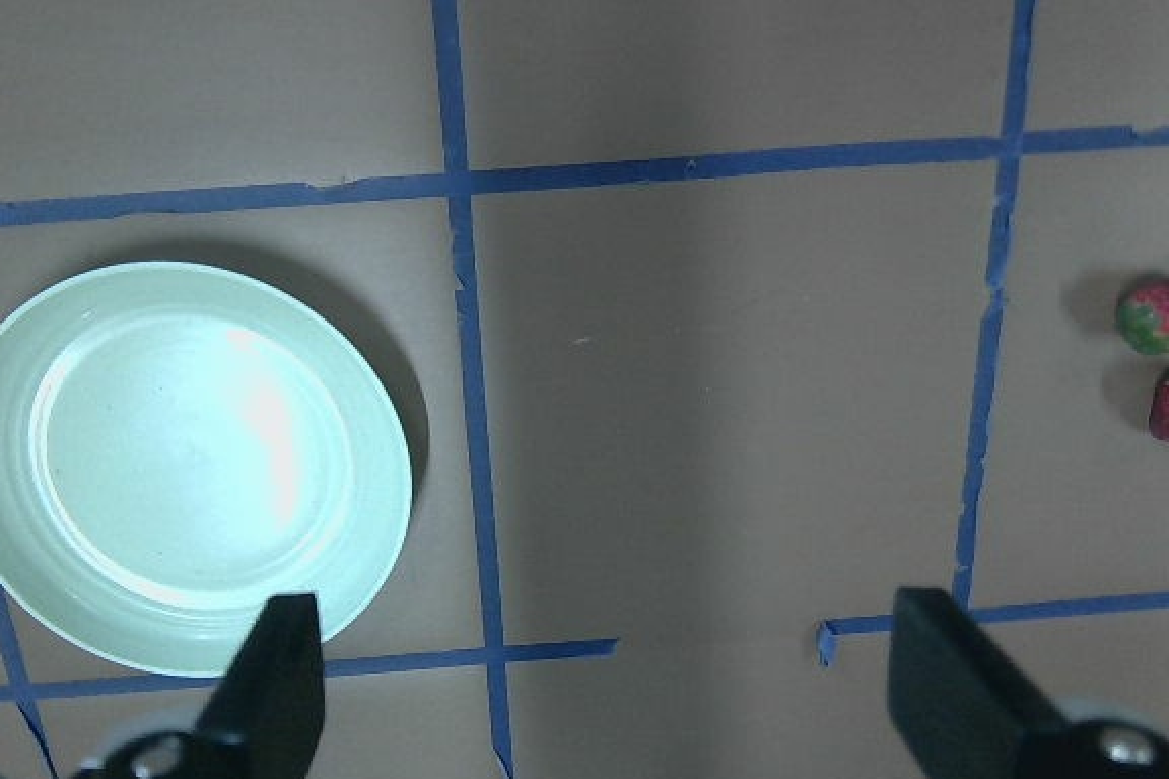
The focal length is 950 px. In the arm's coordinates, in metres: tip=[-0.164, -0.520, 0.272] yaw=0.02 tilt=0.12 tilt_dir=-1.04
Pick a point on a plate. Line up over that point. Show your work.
Plate: pixel (179, 449)
Going straight down, the gripper lands at: (536, 283)
Gap right in the picture ≈ -0.163 m
Gap up in the picture ≈ -0.071 m
Picture right, in the arm's axes = (cos(yaw), sin(yaw)) = (cos(0.02), sin(0.02)) = (1.000, 0.020)
Picture up, in the arm's axes = (-sin(yaw), cos(yaw)) = (-0.020, 1.000)
Move = gap right × picture right + gap up × picture up = -0.163 × (1.000, 0.020) + (-0.071) × (-0.020, 1.000) = (-0.162, -0.074) m
New position = tip + move = (-0.164, -0.520) + (-0.162, -0.074) = (-0.326, -0.594) m
Distance to move = √((-0.162)² + (-0.074)²) = 0.178 m
Lined up already (within 0.02 m)? 0.178 ≥ 0.02, so no
